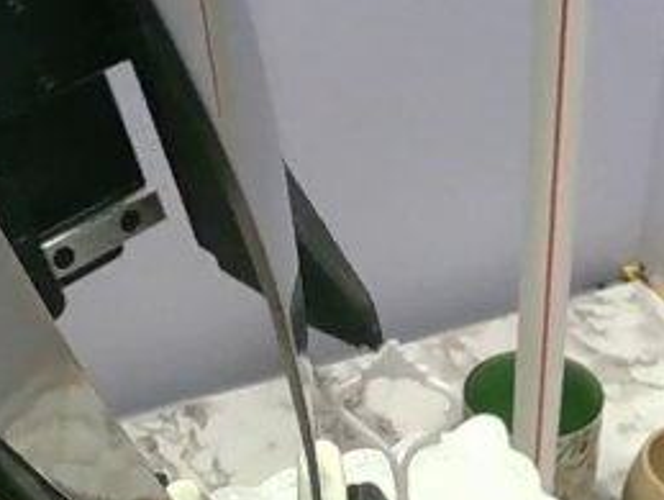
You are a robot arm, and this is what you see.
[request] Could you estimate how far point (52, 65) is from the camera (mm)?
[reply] 233 mm
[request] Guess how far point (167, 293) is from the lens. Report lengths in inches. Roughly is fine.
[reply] 36 in
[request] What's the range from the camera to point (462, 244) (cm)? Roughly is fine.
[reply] 101 cm
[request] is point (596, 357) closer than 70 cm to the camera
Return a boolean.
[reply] False
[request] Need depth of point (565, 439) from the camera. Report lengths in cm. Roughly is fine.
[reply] 70 cm
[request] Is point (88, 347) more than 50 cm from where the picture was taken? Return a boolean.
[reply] True
